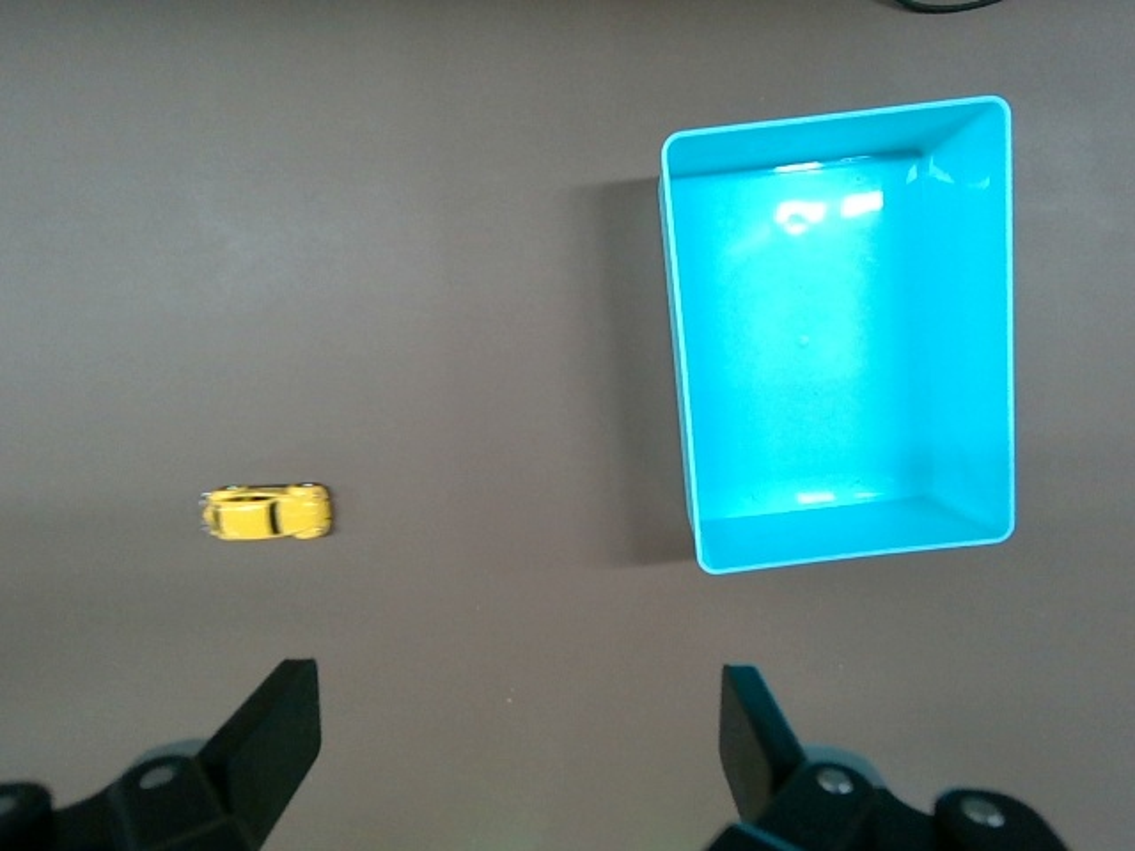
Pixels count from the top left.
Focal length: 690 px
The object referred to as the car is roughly 115 millimeters long.
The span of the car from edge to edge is 47 millimeters.
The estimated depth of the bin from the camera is 590 millimeters.
